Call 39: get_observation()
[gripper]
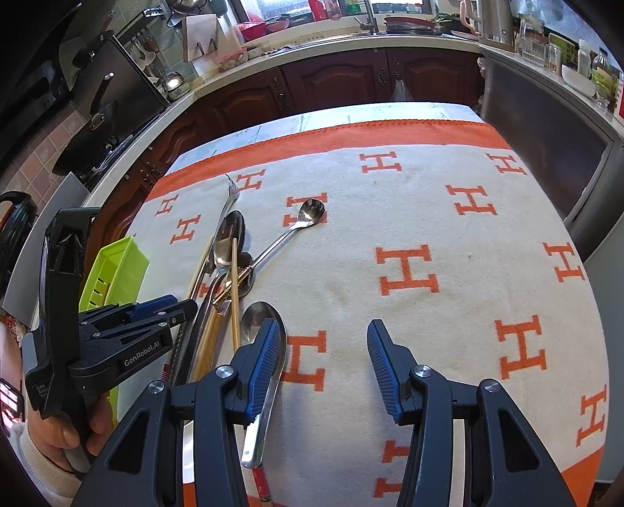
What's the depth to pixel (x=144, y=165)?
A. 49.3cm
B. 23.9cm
A
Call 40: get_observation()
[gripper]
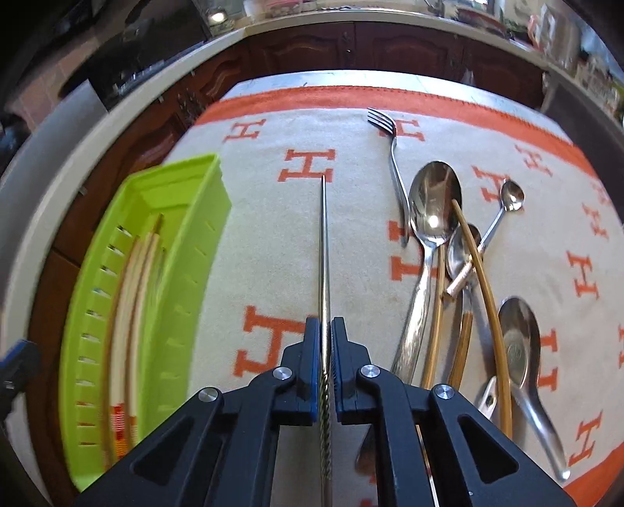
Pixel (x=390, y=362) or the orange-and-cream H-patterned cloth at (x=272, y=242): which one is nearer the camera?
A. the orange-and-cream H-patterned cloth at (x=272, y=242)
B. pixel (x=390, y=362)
B
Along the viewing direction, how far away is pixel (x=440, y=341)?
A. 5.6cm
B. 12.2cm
B
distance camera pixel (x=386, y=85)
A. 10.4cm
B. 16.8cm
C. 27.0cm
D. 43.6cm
C
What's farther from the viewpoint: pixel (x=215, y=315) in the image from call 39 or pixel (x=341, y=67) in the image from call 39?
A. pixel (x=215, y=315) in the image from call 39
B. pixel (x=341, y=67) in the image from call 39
B
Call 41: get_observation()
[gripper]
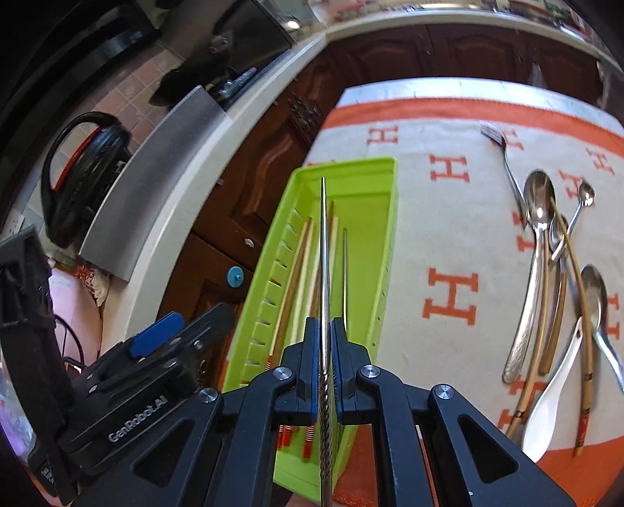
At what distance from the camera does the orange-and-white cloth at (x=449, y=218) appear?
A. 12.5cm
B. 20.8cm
B
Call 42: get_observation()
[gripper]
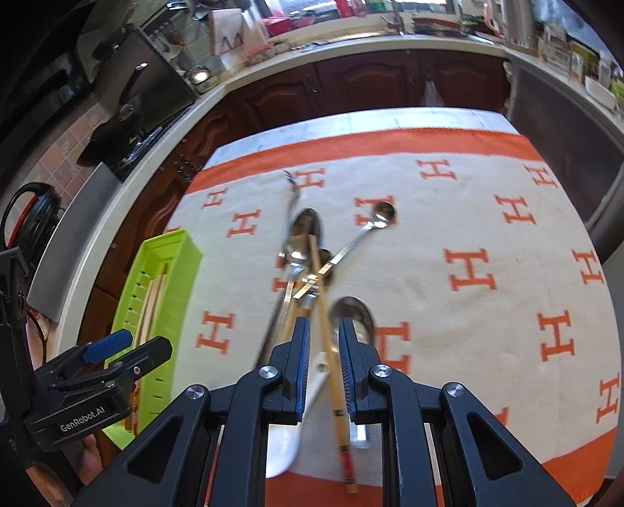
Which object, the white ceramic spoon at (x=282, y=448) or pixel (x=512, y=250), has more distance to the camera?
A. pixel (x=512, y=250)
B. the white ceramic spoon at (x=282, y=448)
A
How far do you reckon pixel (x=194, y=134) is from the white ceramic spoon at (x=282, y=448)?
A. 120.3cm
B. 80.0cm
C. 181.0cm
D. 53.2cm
B
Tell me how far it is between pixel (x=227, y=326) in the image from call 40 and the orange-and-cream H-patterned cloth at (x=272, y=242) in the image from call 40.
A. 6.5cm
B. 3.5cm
A
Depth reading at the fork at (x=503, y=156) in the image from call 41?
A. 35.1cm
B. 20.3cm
B
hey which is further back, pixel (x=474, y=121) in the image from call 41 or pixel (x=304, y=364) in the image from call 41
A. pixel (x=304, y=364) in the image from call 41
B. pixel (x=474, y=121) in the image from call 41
B
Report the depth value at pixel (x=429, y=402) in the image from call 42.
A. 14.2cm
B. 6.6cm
B
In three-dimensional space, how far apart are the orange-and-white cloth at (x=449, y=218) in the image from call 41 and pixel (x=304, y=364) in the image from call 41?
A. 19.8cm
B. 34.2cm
A
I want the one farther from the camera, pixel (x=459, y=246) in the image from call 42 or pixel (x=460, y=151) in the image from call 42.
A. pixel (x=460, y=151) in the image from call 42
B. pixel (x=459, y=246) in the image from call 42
A
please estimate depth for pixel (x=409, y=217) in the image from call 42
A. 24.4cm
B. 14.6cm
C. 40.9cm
A
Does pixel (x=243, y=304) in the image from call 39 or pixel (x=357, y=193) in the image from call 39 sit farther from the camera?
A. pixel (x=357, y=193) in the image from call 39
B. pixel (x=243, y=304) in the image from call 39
A
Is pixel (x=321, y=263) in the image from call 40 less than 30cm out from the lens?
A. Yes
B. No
A
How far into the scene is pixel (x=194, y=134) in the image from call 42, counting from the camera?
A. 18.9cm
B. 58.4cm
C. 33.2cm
B
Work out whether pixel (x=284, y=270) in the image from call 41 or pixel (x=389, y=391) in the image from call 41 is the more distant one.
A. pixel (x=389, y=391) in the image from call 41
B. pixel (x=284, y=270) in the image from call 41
B
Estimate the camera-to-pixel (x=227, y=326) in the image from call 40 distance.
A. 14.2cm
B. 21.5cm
A
